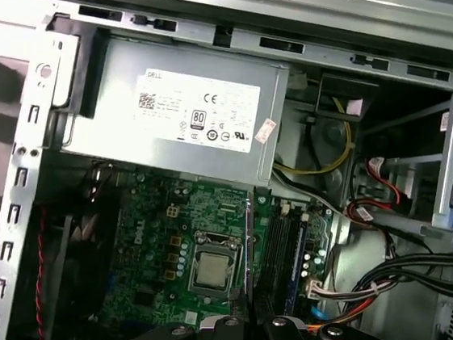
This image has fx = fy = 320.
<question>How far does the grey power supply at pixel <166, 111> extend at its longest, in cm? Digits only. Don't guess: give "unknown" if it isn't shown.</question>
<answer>11.4</answer>
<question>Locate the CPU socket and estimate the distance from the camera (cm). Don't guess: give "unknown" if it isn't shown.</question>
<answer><212, 270>, 33.6 cm</answer>
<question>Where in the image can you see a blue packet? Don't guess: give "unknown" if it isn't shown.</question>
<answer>unknown</answer>
